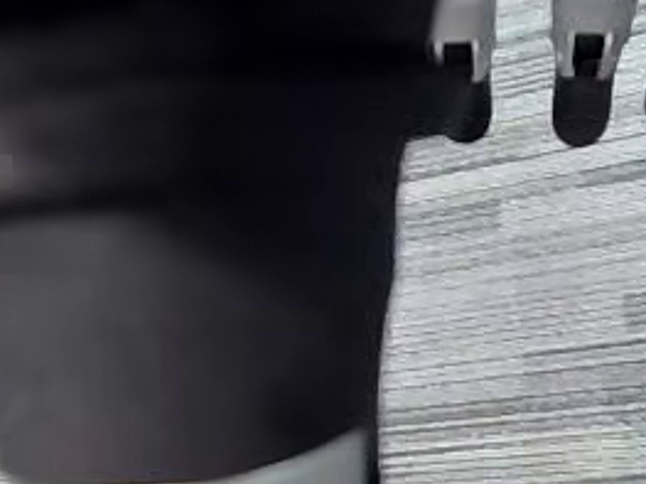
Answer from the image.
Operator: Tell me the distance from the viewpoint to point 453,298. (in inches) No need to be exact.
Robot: 26 in
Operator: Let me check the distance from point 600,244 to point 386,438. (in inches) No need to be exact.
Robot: 10 in
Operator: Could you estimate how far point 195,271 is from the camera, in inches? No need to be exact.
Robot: 2 in
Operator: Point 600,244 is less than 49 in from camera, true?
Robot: yes
